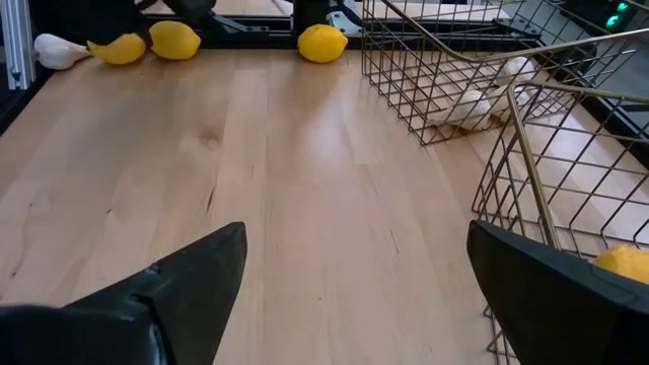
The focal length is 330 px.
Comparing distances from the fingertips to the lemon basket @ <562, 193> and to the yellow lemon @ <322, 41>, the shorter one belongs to the lemon basket.
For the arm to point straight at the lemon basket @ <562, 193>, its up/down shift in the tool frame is 7.6 cm down.
